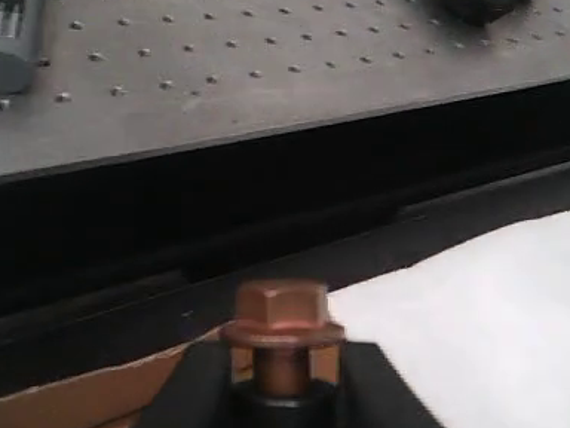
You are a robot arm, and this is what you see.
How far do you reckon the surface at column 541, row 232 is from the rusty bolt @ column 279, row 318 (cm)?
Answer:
34.7 cm.
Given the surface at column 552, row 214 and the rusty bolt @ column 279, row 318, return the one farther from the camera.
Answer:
The surface at column 552, row 214.
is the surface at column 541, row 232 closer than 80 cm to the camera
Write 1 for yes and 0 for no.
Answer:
1
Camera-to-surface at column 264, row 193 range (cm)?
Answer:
34.5 cm.
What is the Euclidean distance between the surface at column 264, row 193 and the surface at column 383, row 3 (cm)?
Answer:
16.0 cm.
